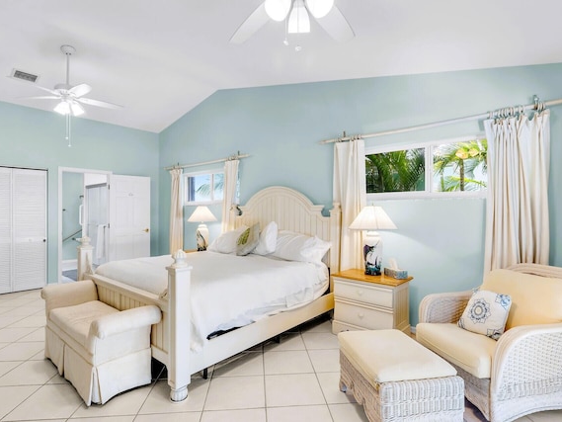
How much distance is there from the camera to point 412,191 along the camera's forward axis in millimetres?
3388

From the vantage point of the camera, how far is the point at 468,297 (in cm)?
247

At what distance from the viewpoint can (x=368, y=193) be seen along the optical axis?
365cm

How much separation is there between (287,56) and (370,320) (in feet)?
9.36

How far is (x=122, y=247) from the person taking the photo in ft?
19.1

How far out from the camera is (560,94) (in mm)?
2526

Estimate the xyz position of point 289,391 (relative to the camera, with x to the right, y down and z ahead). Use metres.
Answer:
(0.07, 1.31, 2.27)

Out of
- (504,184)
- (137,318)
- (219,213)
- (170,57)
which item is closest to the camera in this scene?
(137,318)

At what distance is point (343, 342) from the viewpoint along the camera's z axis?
210 cm

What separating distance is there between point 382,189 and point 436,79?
1.22 m

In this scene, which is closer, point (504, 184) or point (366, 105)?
point (504, 184)

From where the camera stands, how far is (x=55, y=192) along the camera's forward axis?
518 centimetres

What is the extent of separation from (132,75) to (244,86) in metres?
1.53

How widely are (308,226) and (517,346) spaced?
2.44 m

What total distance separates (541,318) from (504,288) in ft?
1.10

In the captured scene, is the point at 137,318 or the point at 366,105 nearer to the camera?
the point at 137,318

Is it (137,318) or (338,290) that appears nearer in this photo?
(137,318)

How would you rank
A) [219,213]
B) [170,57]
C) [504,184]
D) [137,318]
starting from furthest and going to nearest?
[219,213] → [170,57] → [504,184] → [137,318]

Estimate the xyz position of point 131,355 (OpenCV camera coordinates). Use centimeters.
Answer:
(-106, 102, 223)

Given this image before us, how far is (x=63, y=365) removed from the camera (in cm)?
239

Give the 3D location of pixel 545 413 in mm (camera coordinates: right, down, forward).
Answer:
(1704, 1302, 2012)

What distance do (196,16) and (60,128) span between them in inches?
149

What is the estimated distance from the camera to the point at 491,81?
283 centimetres
